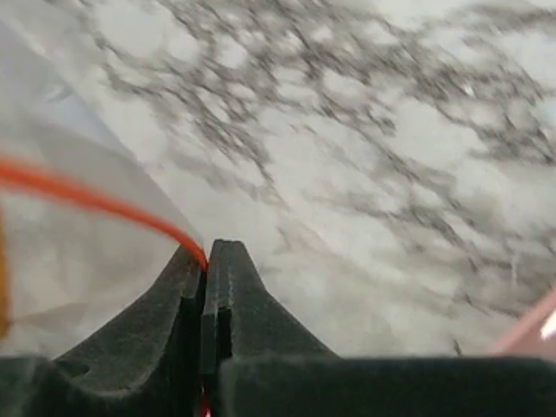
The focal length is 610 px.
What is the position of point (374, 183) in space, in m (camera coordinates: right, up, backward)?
(0.063, 0.017, -0.407)

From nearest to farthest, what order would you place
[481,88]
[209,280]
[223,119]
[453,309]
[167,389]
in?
1. [167,389]
2. [209,280]
3. [453,309]
4. [481,88]
5. [223,119]

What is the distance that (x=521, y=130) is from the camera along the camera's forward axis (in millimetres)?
394

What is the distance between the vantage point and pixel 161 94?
18.13 inches

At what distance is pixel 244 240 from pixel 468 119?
0.551 ft

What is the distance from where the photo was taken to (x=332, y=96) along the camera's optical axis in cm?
42.8

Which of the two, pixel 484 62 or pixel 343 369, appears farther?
pixel 484 62

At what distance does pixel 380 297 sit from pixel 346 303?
21 millimetres

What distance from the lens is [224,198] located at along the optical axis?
0.428 meters

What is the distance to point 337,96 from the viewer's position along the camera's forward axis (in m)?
0.428

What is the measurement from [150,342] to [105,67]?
17.08 inches

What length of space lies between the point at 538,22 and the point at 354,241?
191mm

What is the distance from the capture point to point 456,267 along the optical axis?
38.2cm

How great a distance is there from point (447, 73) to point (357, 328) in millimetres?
180

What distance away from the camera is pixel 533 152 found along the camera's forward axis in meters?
0.389

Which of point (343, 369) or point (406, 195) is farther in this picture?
point (406, 195)

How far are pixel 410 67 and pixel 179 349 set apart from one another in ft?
1.222

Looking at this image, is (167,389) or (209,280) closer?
(167,389)

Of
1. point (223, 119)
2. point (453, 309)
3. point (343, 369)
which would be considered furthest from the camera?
point (223, 119)

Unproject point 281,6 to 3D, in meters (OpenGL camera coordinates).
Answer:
(0.003, 0.153, -0.456)

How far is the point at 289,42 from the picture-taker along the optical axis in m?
0.447

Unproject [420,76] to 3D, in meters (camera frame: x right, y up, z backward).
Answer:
(0.097, 0.090, -0.417)

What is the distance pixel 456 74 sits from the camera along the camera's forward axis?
1.352ft
